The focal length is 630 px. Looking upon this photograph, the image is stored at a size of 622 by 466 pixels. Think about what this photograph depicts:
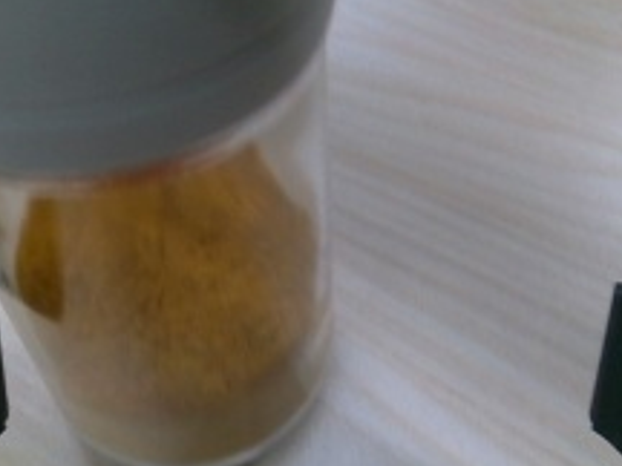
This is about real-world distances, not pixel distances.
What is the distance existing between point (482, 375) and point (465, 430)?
0.62 inches

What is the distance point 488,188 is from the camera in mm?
197

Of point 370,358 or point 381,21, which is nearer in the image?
point 370,358

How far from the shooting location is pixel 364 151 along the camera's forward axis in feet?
0.67

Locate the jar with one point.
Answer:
[171, 277]

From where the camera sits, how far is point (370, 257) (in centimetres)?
18.0

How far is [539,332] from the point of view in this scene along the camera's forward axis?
169 millimetres

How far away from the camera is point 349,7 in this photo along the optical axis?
0.25 m

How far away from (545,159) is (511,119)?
0.75 inches

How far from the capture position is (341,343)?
16.5cm

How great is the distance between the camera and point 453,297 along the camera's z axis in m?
0.17

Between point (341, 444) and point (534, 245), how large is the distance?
0.267 feet

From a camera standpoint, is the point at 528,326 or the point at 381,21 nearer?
the point at 528,326

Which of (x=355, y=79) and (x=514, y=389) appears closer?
(x=514, y=389)

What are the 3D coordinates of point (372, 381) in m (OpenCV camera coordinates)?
(0.015, 0.037, 0.159)

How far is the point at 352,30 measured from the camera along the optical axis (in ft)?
0.79

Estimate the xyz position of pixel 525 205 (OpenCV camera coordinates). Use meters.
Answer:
(0.063, -0.008, 0.194)

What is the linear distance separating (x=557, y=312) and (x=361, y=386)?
0.06 metres
